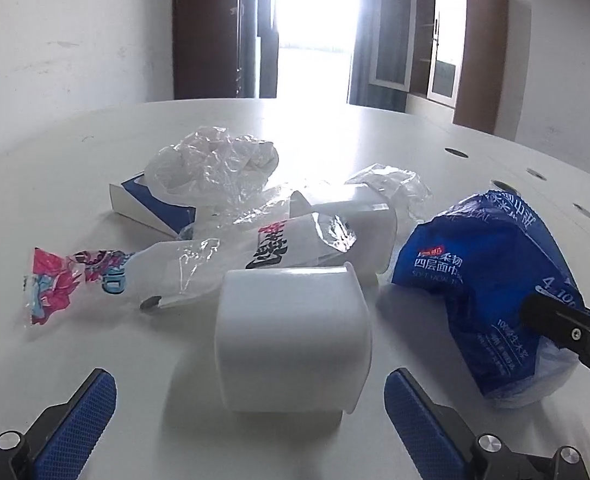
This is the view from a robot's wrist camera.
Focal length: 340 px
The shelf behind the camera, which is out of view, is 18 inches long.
Which has the larger distance to the camera, the spot seen at [291, 340] or the spot seen at [495, 291]?
the spot seen at [495, 291]
Find the distance between the spot seen at [60, 275] and the camera. Give it in centimeters.
about 17.4 centimetres
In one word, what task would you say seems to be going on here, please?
Sorting
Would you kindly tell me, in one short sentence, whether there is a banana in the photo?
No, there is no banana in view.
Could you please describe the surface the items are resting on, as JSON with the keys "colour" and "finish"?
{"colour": "white", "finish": "smooth"}
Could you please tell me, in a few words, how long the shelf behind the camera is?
18 inches long
